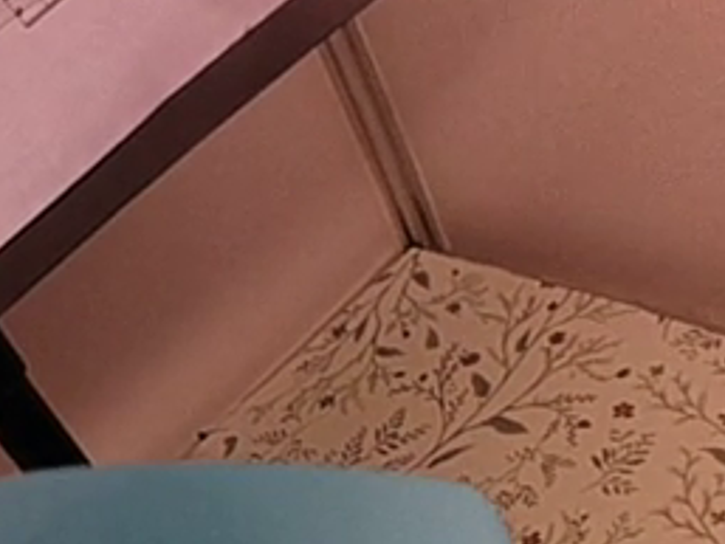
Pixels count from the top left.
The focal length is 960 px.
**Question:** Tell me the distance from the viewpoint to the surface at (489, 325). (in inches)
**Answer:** 32.2 inches.

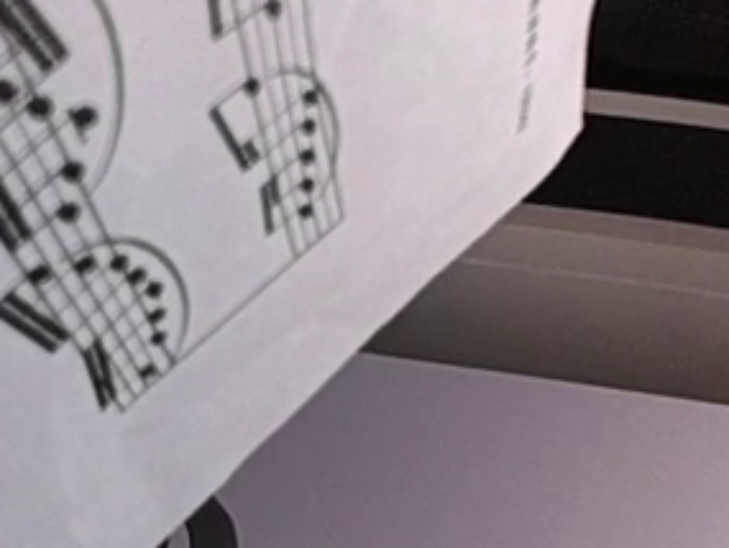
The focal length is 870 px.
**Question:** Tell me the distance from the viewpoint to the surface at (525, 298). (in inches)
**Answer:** 103.7 inches.

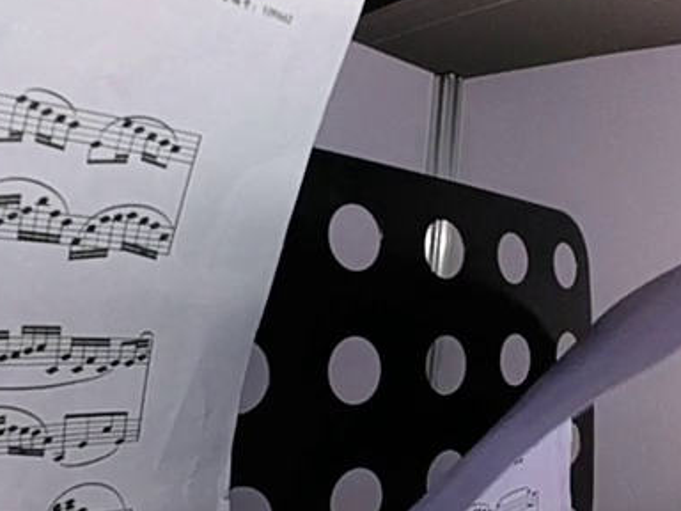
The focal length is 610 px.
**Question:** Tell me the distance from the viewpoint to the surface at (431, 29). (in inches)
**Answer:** 121.8 inches.

